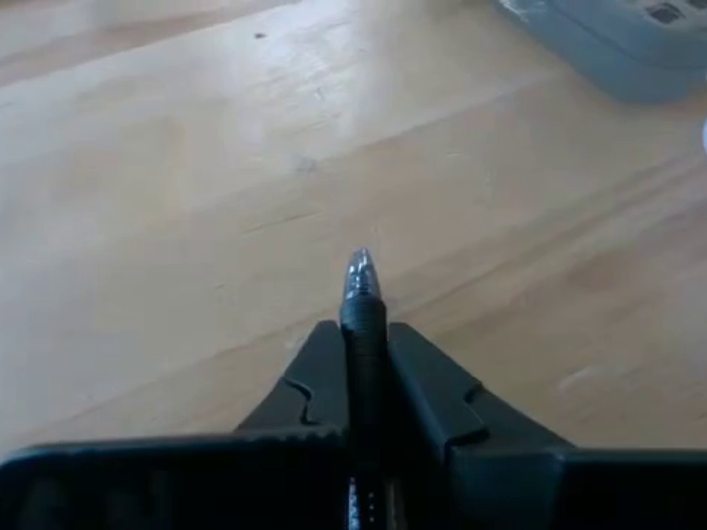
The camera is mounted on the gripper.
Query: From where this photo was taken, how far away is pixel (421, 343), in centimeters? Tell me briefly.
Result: Pixel (421, 343) lies at roughly 9.4 cm from the camera.
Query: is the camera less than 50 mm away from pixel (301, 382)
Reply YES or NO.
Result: NO
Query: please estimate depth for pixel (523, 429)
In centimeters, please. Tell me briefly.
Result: Pixel (523, 429) has a depth from the camera of 6.4 cm.
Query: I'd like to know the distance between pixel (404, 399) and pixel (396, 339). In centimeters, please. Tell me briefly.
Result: Taking depth into account, pixel (404, 399) and pixel (396, 339) are 1.5 cm apart.
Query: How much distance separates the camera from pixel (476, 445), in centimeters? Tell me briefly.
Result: Pixel (476, 445) lies at roughly 6.1 cm from the camera.
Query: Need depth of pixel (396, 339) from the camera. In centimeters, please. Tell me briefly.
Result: From where the picture was taken, pixel (396, 339) is about 9.7 cm away.
